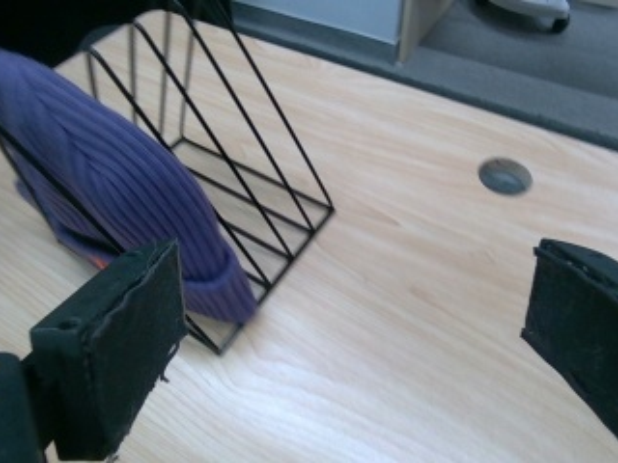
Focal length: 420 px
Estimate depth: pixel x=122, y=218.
About 23.9 centimetres.

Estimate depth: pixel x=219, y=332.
About 31.7 centimetres.

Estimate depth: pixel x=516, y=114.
About 129.4 centimetres.

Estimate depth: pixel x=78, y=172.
About 22.6 centimetres.

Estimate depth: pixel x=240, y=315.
About 30.1 centimetres.

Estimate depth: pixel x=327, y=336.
About 31.1 centimetres.

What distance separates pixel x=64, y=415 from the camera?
It's about 6.3 centimetres away.

